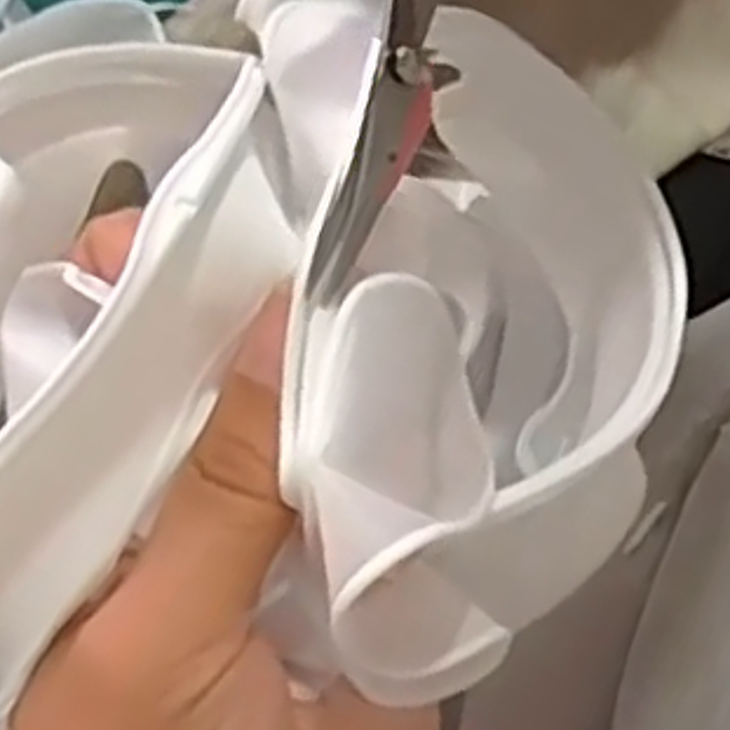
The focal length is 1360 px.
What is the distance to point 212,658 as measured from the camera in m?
0.198

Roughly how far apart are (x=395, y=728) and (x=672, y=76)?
32.0 cm

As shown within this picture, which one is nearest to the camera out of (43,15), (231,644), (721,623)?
(231,644)

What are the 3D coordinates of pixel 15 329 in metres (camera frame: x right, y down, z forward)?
(-0.059, -0.006, 0.235)

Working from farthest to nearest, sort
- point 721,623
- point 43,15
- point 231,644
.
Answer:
point 43,15 → point 721,623 → point 231,644

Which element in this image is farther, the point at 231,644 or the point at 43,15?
the point at 43,15

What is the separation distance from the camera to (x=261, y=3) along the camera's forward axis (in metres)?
0.246

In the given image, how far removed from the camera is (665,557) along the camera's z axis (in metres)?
0.354

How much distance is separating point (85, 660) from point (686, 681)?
0.584 feet

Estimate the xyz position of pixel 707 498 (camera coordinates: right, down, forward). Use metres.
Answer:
(0.089, 0.035, 0.347)

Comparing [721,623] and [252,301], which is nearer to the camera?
[252,301]

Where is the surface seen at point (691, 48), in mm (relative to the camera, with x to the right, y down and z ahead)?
(119, -116, 485)

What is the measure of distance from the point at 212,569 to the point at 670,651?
174 mm

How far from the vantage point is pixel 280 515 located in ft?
0.664

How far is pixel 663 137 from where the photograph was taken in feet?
1.542

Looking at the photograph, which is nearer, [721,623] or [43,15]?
[721,623]

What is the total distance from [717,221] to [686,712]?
201mm

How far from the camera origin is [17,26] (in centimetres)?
36.6

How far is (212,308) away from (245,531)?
35 millimetres

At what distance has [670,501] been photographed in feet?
1.201

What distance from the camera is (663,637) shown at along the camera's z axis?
0.342 metres

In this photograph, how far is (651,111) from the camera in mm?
472

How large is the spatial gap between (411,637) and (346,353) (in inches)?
1.79
